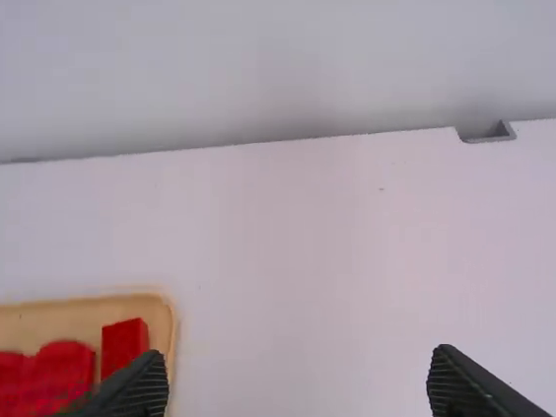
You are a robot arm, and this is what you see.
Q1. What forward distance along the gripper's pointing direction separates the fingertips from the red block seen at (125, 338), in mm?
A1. about 159 millimeters

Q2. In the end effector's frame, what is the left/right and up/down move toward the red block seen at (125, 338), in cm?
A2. 13.4 centimeters left, 13.4 centimeters down

